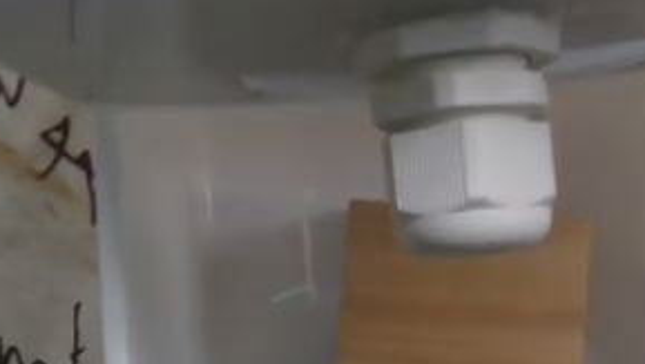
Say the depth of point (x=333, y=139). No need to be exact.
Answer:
313 millimeters
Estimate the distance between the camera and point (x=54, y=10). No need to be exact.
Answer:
152 millimeters
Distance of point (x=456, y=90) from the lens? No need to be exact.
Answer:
146 millimeters
